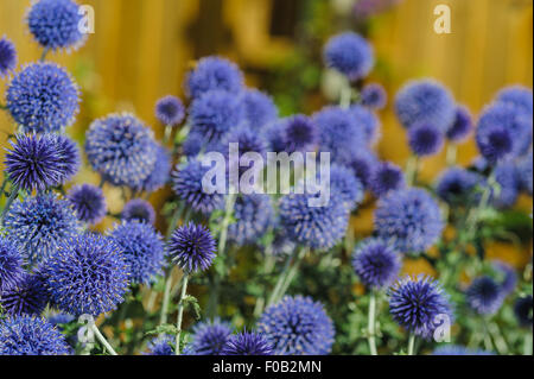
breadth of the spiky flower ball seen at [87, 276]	4.3 cm
